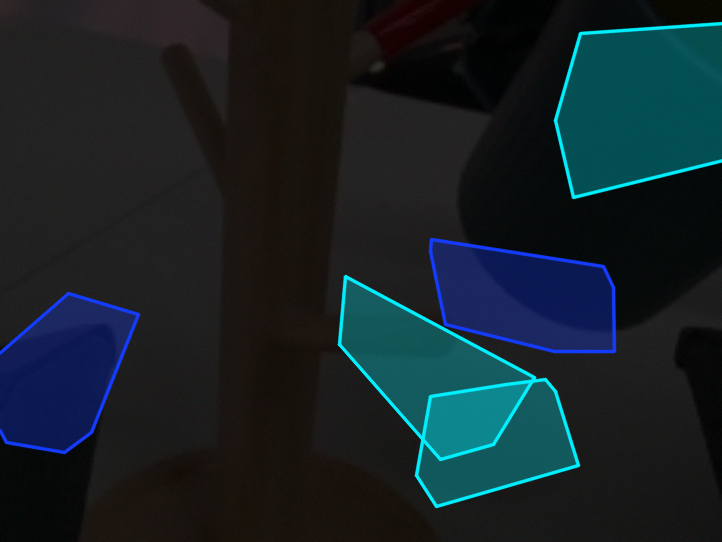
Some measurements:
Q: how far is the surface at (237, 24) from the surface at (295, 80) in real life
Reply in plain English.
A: A string stretched from the surface at (295, 80) to the surface at (237, 24) would measure 1.6 centimetres.
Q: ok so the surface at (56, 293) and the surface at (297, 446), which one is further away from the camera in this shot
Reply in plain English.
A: Between the surface at (297, 446) and the surface at (56, 293), the one that lies farther from the camera is the surface at (56, 293).
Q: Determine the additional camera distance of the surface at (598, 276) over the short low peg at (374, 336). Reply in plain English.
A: The depth of the surface at (598, 276) exceeds that of the short low peg at (374, 336) by 5.0 centimetres.
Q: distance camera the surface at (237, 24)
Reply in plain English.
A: The z-distance from the camera to the surface at (237, 24) is 17.6 centimetres.
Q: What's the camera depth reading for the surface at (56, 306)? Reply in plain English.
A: The surface at (56, 306) appears at a camera distance of 40.1 centimetres.
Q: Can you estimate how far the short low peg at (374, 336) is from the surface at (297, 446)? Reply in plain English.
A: The distance of the surface at (297, 446) from the short low peg at (374, 336) is about 7.1 centimetres.
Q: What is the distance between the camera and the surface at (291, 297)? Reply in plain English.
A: The z-distance from the camera to the surface at (291, 297) is 20.4 centimetres.
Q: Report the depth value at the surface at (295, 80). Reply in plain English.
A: The z-distance from the camera to the surface at (295, 80) is 18.0 centimetres.
